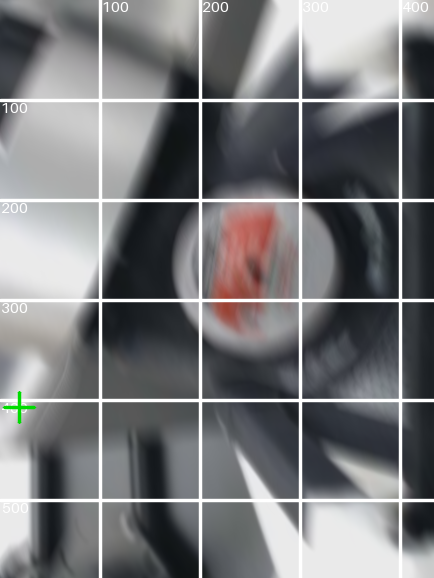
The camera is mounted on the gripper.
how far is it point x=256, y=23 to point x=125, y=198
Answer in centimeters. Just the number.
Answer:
14.2
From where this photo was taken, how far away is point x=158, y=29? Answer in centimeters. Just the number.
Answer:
22.1
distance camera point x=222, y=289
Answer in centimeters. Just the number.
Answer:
18.6
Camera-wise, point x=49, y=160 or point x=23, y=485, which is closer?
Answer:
point x=49, y=160
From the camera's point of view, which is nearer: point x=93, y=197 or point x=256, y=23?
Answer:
point x=93, y=197
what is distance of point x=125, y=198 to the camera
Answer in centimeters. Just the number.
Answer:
14.0
